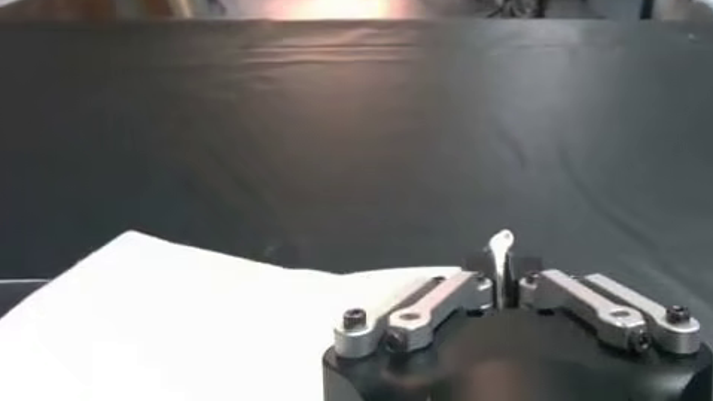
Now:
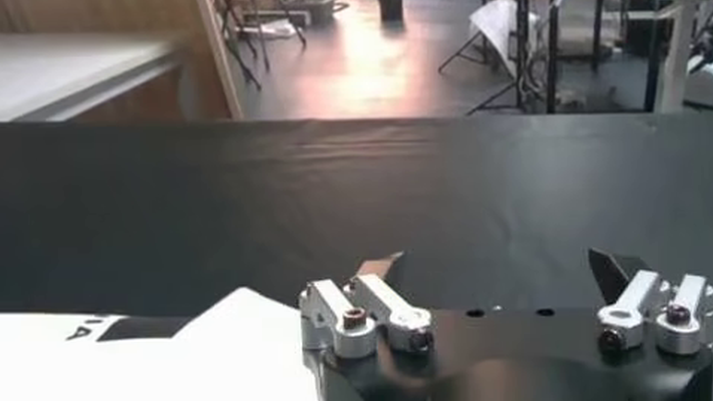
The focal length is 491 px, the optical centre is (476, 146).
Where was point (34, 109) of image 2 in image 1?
out of view
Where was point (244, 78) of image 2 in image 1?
[207, 0]
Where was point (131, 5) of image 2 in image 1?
out of view
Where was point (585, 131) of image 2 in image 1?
[607, 38]
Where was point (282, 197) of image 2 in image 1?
[217, 110]
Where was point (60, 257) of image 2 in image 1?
out of view
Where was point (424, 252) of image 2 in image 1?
[409, 182]
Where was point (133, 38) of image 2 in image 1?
out of view
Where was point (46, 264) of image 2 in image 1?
out of view
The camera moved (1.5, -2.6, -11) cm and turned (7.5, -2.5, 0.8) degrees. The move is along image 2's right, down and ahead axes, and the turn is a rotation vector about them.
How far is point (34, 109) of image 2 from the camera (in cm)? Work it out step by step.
Match in image 1: out of view, so can't triangulate
Depth by eye: about 77.1 cm
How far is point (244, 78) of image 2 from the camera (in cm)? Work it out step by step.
Match in image 1: (207, 0)
Lens distortion: small
Without the rotation = (207, 0) rotated by (-7.5, 2.5, -0.8) degrees = (240, 74)
Parallax in x = 240 - 244 = -4 px, too small to triangulate
Depth by eye: about 342.9 cm
